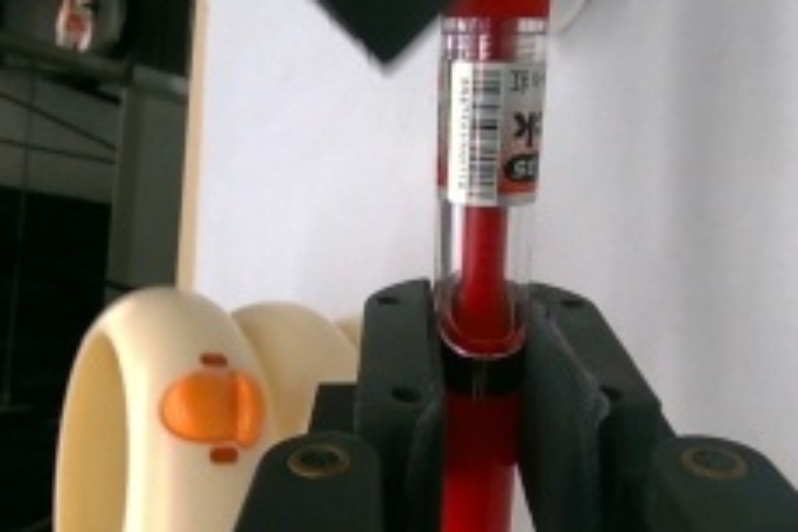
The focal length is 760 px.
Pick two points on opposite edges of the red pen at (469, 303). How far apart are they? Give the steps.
Physical span ≈ 1.2 cm
Edge pixels: (435, 301), (525, 307)
Span in the image = sqrt((525 - 435)^2 + (307 - 301)^2) = 90 px
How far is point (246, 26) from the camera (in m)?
0.400
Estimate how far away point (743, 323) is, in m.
0.157
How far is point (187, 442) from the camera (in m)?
0.161
